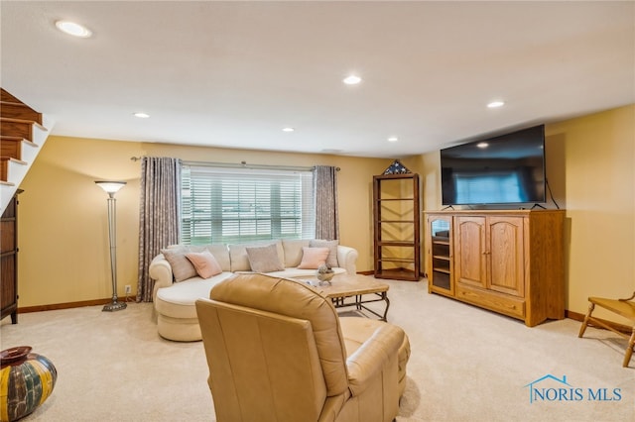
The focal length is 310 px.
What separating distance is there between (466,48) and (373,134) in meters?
2.18

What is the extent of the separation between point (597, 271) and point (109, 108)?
5.23m

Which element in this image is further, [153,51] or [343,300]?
[343,300]

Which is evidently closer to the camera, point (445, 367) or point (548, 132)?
point (445, 367)

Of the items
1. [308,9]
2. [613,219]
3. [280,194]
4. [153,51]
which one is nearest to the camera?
[308,9]

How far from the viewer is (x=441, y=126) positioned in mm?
3699

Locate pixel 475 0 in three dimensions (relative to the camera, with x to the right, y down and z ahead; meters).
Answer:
(0.74, -0.99, 1.44)

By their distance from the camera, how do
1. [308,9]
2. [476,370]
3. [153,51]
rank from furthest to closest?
[476,370], [153,51], [308,9]

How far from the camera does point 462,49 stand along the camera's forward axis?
1884 millimetres

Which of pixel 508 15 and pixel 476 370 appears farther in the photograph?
pixel 476 370

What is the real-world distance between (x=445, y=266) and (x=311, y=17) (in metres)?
3.89

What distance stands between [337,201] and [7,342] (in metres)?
4.47

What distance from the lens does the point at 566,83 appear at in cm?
245

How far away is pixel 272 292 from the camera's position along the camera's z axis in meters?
1.30

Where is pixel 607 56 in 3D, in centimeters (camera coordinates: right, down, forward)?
(191, -102, 201)

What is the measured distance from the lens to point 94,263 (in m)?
4.14

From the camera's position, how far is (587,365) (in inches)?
97.0

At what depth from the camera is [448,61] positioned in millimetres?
2055

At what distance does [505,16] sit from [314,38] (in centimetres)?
100

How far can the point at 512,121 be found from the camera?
11.4 feet

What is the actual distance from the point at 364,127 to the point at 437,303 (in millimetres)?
2517

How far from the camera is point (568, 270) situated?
138 inches

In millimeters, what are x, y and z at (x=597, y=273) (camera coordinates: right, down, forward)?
(2968, 667, 3240)
